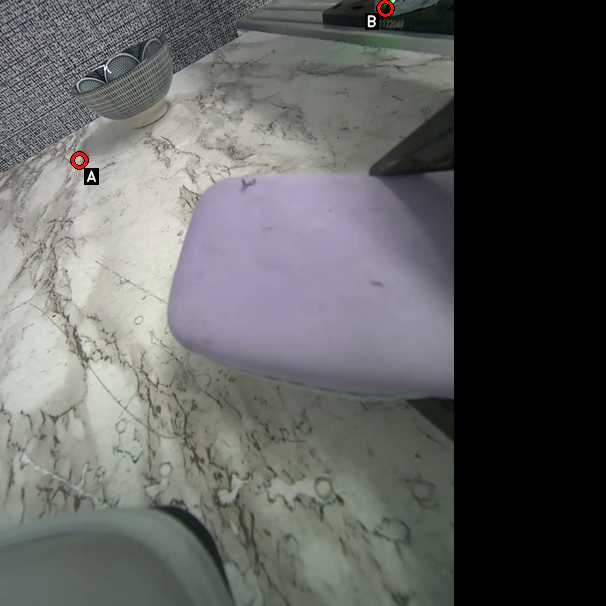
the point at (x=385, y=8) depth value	0.208 m
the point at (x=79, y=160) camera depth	0.309 m
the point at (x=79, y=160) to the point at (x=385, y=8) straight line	0.321 m
